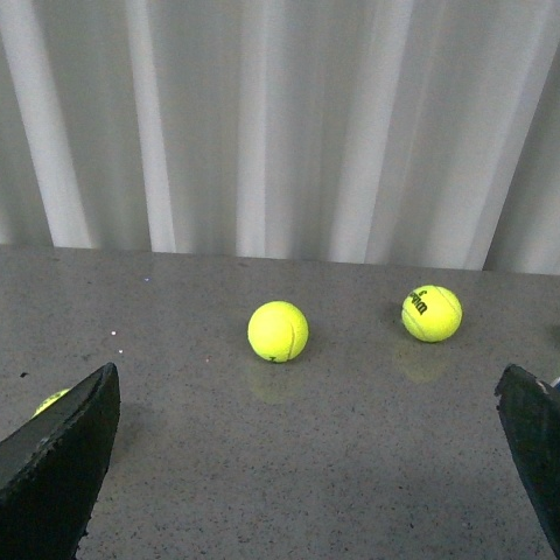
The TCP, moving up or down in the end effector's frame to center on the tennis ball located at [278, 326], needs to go 21 cm down.
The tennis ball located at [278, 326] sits 40 cm from the gripper's fingertips.
